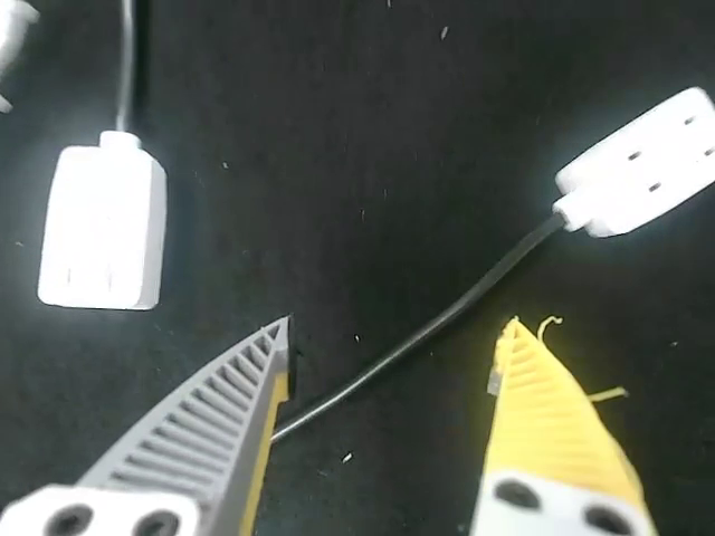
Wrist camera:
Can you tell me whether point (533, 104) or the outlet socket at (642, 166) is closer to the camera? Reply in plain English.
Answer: It looks like the outlet socket at (642, 166) is nearer.
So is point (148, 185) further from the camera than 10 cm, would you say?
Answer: yes
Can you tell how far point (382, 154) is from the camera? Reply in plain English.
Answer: It's 18.3 cm away.
